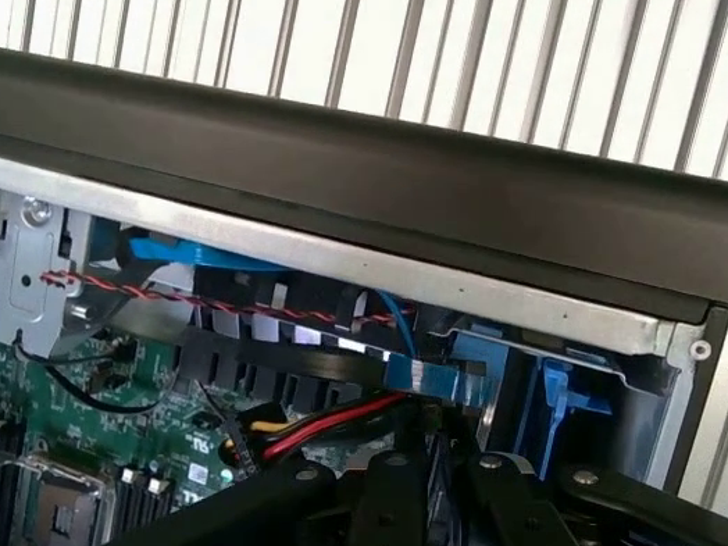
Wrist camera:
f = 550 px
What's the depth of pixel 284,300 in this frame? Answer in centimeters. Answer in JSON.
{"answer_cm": 24.0}
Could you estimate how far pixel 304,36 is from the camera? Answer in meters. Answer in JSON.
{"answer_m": 0.342}
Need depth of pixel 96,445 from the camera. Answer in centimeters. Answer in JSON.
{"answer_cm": 38.7}
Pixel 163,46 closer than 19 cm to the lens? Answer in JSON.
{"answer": false}
